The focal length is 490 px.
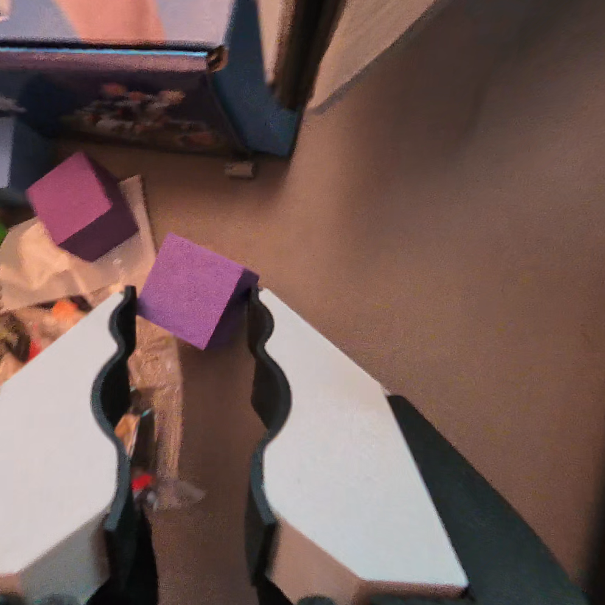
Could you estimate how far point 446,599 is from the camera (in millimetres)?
64

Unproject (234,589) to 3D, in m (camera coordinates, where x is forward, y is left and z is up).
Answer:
(0.163, 0.024, -0.101)

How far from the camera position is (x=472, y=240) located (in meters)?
0.172

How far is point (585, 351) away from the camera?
166 millimetres

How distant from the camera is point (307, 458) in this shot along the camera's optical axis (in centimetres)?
8.0

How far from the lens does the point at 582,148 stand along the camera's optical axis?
0.173 metres

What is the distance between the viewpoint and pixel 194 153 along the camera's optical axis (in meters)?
0.176

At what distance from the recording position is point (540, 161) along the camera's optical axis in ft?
0.570

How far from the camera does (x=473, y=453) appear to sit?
0.164 m

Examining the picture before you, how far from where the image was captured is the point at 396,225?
17.4 cm

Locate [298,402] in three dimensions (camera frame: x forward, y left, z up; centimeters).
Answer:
(9.2, 0.2, -1.9)

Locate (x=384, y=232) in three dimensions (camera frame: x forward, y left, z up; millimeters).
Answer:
(174, -24, 22)
